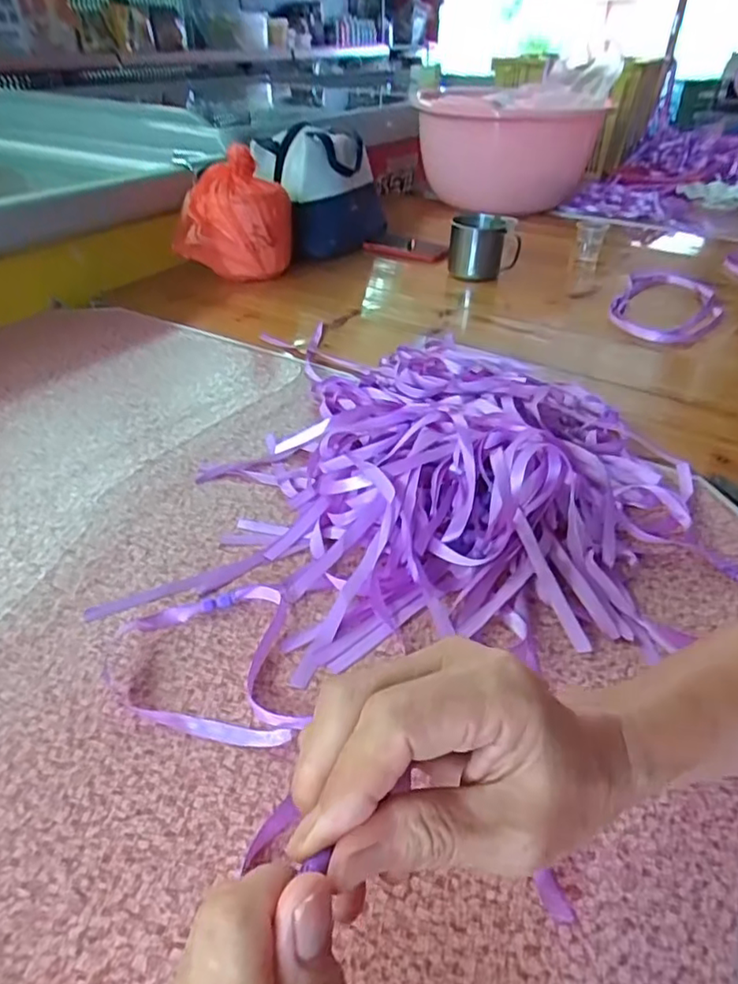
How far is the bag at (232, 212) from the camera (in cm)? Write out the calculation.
Edge pixels: (234, 143), (233, 280)
Real span: about 20.1 cm
Span in the image = sqrt((234 - 233)^2 + (280 - 143)^2) = 137 px
Focal length: about 610 px
Depth = focal length * real span / span in the image = 610 * 20.1 / 137 = 89.5 cm
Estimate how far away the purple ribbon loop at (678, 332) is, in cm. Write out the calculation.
Edge pixels: (614, 297), (719, 323)
Real span: about 14.6 cm
Span in the image = sqrt((719 - 614)^2 + (323 - 297)^2) = 108 px
Depth = focal length * real span / span in the image = 610 * 14.6 / 108 = 82.5 cm
